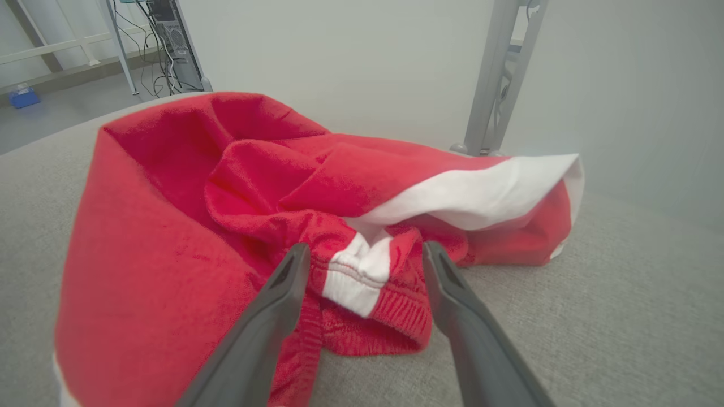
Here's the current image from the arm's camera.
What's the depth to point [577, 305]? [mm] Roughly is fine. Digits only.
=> 145
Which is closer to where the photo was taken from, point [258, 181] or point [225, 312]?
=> point [225, 312]
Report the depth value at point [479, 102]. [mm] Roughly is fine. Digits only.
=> 491
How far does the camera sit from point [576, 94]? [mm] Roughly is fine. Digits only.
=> 406
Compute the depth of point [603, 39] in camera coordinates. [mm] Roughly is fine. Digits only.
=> 354
